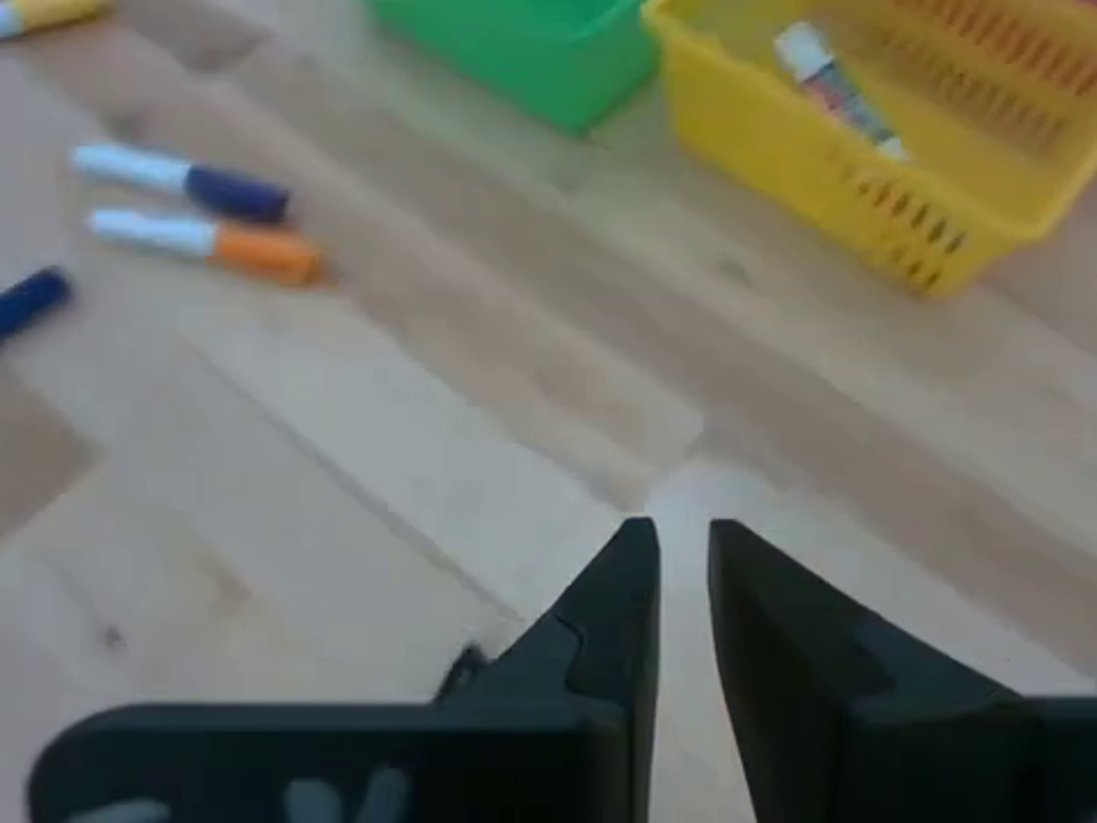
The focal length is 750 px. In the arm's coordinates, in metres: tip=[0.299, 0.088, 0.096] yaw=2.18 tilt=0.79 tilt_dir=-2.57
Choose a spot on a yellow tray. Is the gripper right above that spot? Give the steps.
Yellow tray: pixel (1011, 83)
Spot straight below the gripper: (627, 646)
Gap right in the image: about 0.150 m
Gap up in the image: about 0.212 m
Image right, in the arm's axes = (cos(yaw), sin(yaw)) = (cos(2.18), sin(2.18)) = (-0.572, 0.820)
Image up, in the arm's axes = (-sin(yaw), cos(yaw)) = (-0.820, -0.572)
Move = gap right * image right + gap up * image up = 0.150 * (-0.572, 0.820) + 0.212 * (-0.820, -0.572) = (-0.260, 0.002) m
Goal = tip + move = (0.299, 0.088) + (-0.260, 0.002) = (0.039, 0.090) m
Length of the move = sqrt((-0.260)^2 + 0.002^2) = 0.260 m
Lined up (within 0.02 m)? 0.260 >= 0.02, so no
